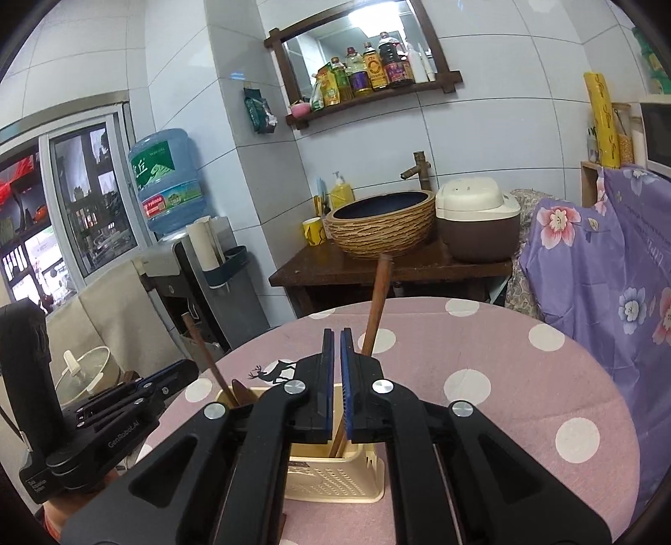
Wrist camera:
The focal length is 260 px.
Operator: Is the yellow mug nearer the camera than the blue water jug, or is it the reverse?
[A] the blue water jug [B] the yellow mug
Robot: [A] the blue water jug
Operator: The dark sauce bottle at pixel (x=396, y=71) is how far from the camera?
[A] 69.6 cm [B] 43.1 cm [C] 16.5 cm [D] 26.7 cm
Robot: [A] 69.6 cm
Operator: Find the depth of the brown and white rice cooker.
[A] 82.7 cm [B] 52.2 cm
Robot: [B] 52.2 cm
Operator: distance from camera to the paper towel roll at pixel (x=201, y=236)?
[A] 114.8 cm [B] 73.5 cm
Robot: [B] 73.5 cm
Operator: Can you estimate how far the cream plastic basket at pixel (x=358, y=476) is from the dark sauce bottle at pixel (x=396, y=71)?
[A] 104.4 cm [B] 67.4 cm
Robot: [A] 104.4 cm
